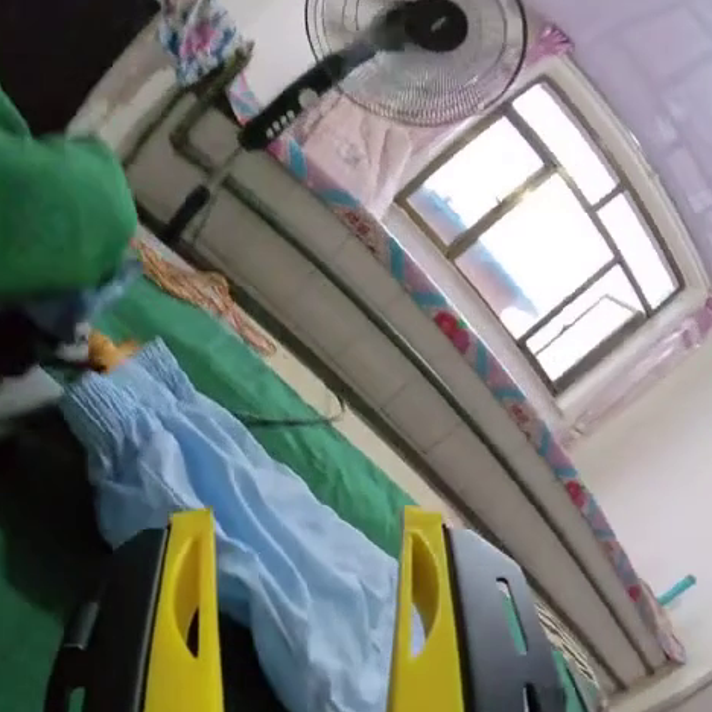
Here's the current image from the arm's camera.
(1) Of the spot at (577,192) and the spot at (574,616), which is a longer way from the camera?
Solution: the spot at (577,192)
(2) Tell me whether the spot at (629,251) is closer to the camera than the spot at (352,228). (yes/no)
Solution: no
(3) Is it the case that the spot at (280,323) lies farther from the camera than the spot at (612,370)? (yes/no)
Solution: no
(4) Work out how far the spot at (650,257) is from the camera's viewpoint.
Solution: about 4.02 m
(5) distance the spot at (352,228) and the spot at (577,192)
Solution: about 3.42 m
